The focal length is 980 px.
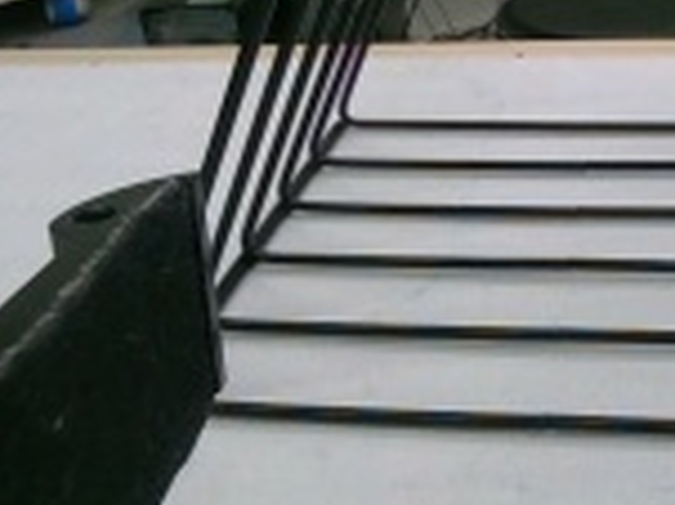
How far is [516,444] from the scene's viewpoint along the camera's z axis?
21.0 centimetres

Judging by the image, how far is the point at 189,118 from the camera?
0.400 meters

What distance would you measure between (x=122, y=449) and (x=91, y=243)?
0.056 feet

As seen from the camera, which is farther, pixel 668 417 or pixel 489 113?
pixel 489 113

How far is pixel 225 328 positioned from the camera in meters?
0.266

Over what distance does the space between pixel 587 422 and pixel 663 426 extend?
16 mm

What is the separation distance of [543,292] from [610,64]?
17.3 centimetres

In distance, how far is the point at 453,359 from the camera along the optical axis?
240 millimetres

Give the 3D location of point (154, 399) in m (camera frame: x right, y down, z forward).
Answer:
(-0.015, 0.013, 0.091)

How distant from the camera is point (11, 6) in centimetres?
297.9

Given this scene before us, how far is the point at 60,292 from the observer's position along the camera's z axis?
0.078 m

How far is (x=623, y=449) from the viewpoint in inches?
7.98

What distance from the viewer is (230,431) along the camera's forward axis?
231 millimetres

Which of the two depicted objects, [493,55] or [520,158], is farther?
[493,55]

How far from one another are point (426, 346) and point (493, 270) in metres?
0.037

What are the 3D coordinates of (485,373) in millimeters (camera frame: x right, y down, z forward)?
(36, 29, 233)

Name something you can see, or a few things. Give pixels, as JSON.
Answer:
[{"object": "wire rack", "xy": [583, 252]}]

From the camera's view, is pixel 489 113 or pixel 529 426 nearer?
pixel 529 426
